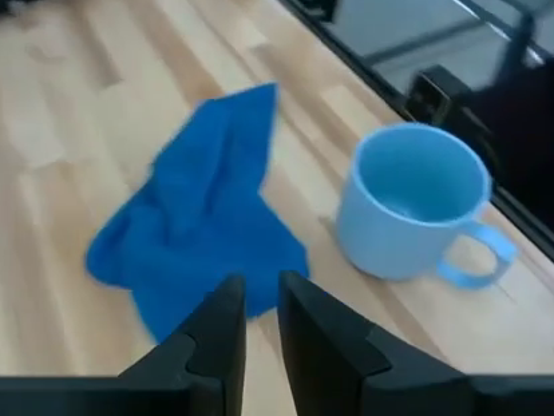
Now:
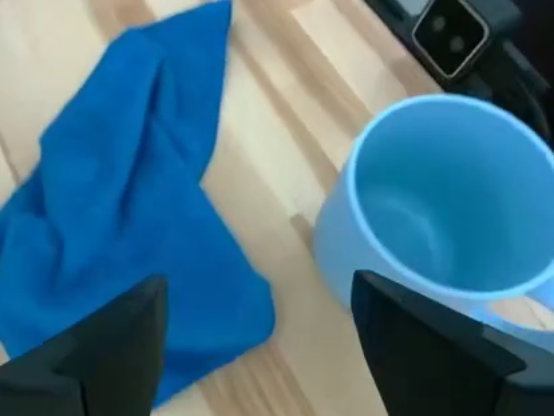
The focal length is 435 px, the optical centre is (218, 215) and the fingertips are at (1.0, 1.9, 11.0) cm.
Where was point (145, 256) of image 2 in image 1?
[223, 233]
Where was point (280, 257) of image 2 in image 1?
[312, 237]
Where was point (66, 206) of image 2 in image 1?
[173, 200]
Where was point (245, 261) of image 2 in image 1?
[290, 235]
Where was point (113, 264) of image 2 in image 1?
[202, 236]
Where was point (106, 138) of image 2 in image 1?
[196, 163]
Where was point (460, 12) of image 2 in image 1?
[431, 89]
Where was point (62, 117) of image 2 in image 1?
[165, 152]
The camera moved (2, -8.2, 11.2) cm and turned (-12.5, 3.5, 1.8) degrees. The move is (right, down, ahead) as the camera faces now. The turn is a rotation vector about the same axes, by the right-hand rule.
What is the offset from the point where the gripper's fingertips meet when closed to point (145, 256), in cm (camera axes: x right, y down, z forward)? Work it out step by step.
Match in image 1: (223, 233)
Lens distortion: small
Without the rotation = (223, 233) rotated by (12.5, -3.5, -1.8) degrees = (195, 137)
Shift in y = 137 - 256 = -119 px
Pixels from centre = 137 - 215 = -78 px
Depth = (focal length * move down - pixels from centre * move ahead) / shift = (435 * (-8.2) - (-78) * 11.2) / (-119) = (-3567 - (-873.6)) / (-119) = -2693.4 / (-119) = 22.6 cm
Right of the camera = (x - centre x) * depth / focal length = (145 - 218) * 22.6 / 435 = -3.8 cm
Down from the camera = (y - centre y) * depth / focal length = (256 - 215) * 22.6 / 435 = 2.1 cm
Offset = (right, down, depth) - fingertips = (-3.8, 2.1, 22.6) - (1.0, 1.9, 11.0) = (-4.8, 0.2, 11.6) cm
Would closing now pinch that exact spot? no
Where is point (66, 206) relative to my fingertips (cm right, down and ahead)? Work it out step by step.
Match in image 1: (173, 200)
Lens distortion: small
Without the rotation = (173, 200) rotated by (12.5, -3.5, -1.8) degrees = (142, 104)
Shift in y = 104 - 206 = -102 px
Pixels from centre = 104 - 215 = -111 px
Depth = (focal length * move down - pixels from centre * move ahead) / shift = (435 * (-8.2) - (-111) * 11.2) / (-102) = (-3567 - (-1243.2)) / (-102) = -2323.8 / (-102) = 22.8 cm
Right of the camera = (x - centre x) * depth / focal length = (66 - 218) * 22.8 / 435 = -8.0 cm
Down from the camera = (y - centre y) * depth / focal length = (206 - 215) * 22.8 / 435 = -0.5 cm
Offset = (right, down, depth) - fingertips = (-8.0, -0.5, 22.8) - (1.0, 1.9, 11.0) = (-9.0, -2.4, 11.8) cm
Would closing now pinch that exact spot? no
